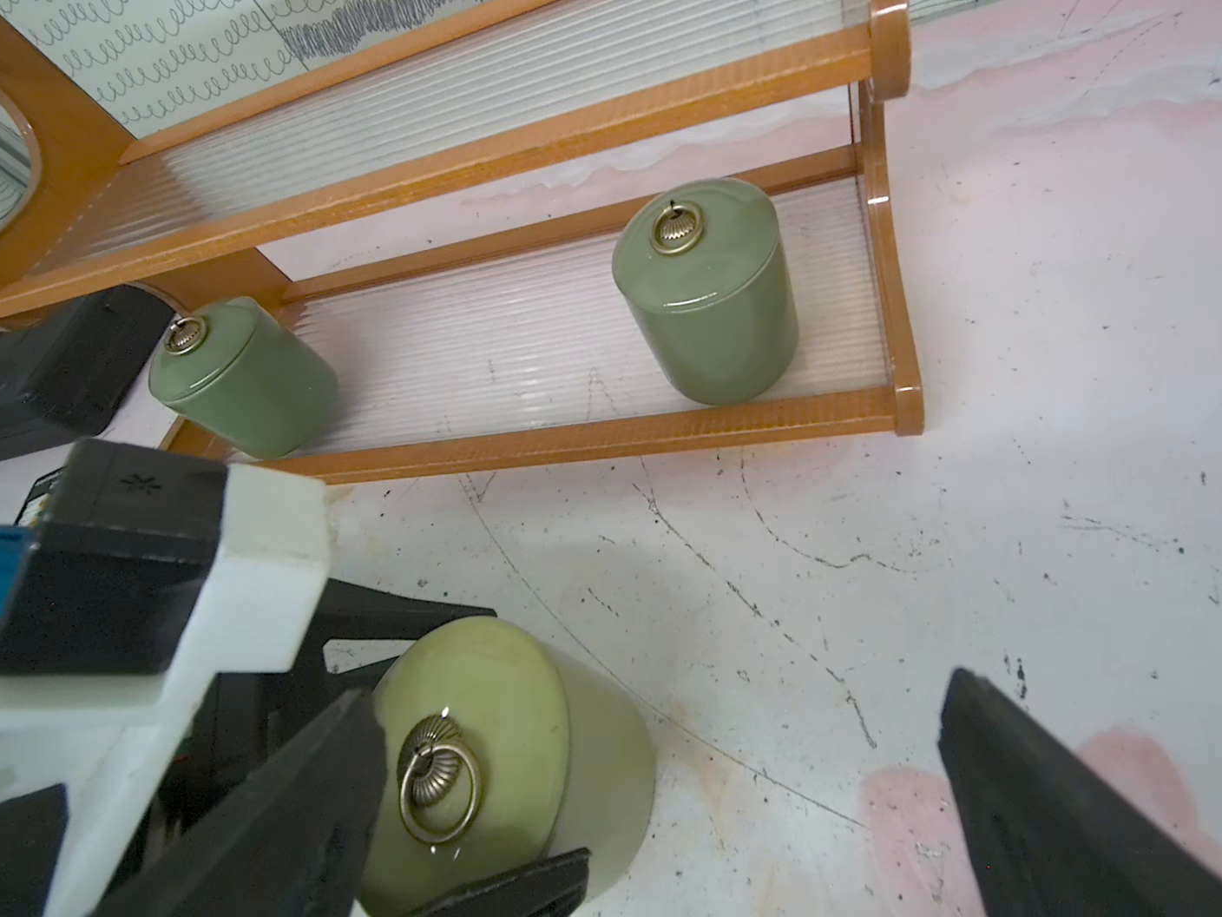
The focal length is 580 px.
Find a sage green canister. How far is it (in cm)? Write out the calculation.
Location: (698, 253)
Opposite edges: (631, 308), (788, 278)
Span in pixels = √((788 - 631)² + (308 - 278)²) = 160 px
True span ≈ 6.9 cm
Distance from the camera = focal length · true span / span in pixels = 580 · 6.9 / 160 = 25.0 cm
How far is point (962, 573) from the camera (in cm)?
23.7
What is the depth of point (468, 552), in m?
0.32
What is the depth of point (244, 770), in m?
0.15
